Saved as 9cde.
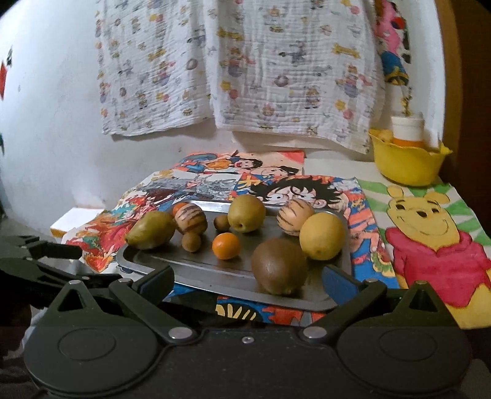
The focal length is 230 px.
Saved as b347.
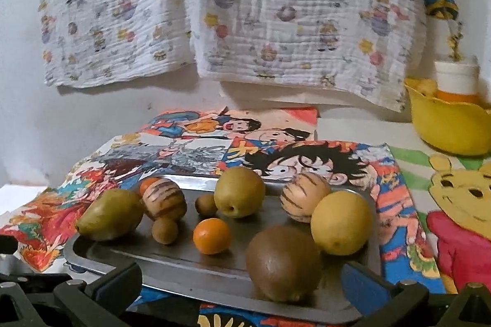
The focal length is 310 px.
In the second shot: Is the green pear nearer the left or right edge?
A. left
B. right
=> A.
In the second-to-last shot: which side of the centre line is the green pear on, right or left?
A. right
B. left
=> B.
